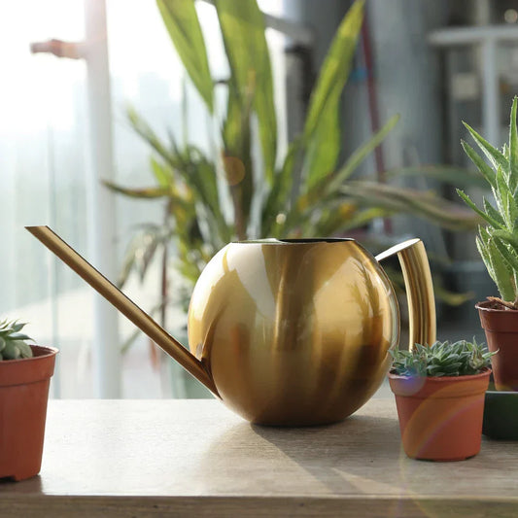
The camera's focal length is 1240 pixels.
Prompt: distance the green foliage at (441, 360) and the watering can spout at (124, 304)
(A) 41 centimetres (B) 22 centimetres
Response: B

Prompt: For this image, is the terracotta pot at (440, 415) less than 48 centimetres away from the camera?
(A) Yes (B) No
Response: B

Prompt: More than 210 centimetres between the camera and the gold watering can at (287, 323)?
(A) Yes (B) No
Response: B

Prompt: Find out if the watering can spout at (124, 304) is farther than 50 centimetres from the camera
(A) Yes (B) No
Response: A

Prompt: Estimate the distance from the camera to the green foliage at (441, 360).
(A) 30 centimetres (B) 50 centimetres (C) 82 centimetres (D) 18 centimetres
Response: C

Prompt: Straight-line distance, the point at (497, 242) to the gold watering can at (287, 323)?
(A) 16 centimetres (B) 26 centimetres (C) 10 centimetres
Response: A

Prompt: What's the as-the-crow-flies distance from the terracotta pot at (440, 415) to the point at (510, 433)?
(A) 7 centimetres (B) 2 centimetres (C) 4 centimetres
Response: A

